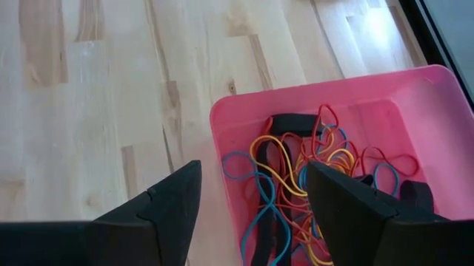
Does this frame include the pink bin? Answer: Yes
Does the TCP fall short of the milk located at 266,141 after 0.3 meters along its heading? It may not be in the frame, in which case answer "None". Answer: None
